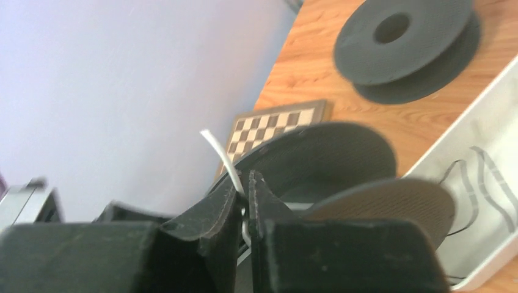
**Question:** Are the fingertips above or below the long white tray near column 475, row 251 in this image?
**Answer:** above

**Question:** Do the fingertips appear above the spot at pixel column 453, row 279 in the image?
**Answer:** yes

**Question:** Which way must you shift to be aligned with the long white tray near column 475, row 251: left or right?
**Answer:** right

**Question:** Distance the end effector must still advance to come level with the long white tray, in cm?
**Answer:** 1.1

